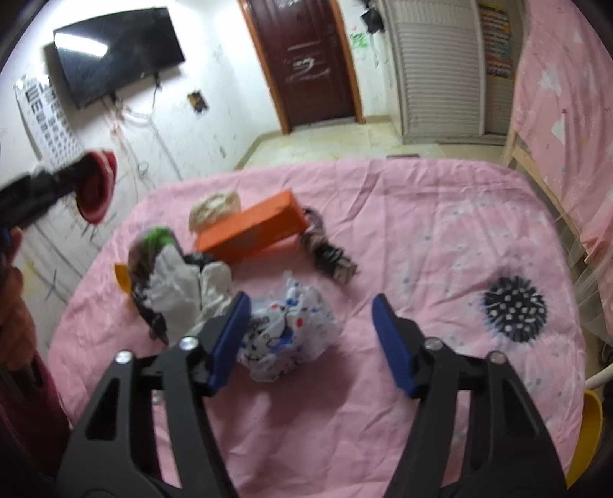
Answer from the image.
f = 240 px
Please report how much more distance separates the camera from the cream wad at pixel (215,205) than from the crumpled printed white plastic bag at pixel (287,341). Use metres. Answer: roughly 0.09 metres
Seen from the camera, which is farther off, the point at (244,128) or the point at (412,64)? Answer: the point at (244,128)
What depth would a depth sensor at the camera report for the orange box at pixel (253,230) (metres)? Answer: roughly 0.16 metres
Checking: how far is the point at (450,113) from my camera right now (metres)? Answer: roughly 1.40 metres
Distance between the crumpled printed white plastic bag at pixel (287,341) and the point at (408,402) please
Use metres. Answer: roughly 0.07 metres
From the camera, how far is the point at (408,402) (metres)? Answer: roughly 0.09 metres
